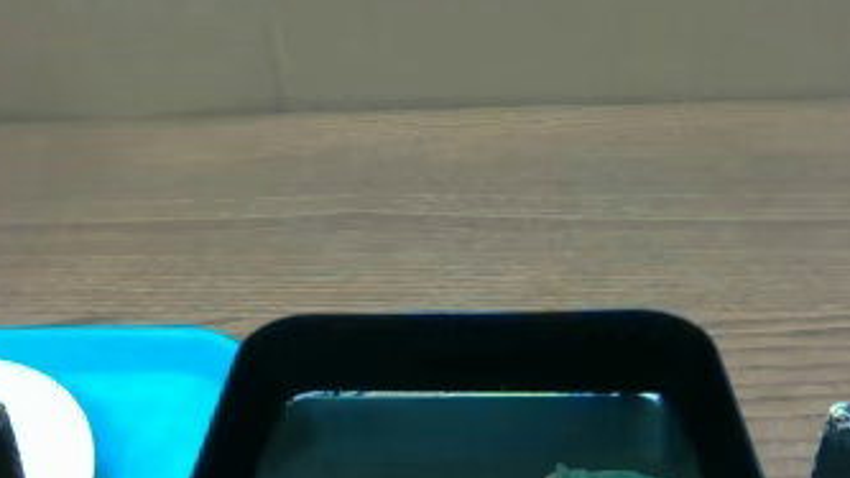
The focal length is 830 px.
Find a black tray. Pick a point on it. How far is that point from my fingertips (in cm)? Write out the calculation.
Where the fingertips would meet: pixel (409, 447), depth ≈ 9.5 cm
Black tray: pixel (399, 417), depth ≈ 34.6 cm
Forward = object depth - fingertip depth = 34.6 - 9.5 = 25.1 cm
Right of the fingertips ≈ -0.5 cm
Down from the fingertips ≈ 8.0 cm
Total distance = √(forward² + right² + down²) = √(25.1² + (-0.5)² + 8.0²) = 26.3 cm
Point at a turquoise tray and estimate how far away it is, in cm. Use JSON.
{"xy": [144, 374], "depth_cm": 38.2}
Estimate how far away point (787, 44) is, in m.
0.60
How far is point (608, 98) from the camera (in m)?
0.63
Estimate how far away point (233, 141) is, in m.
0.61
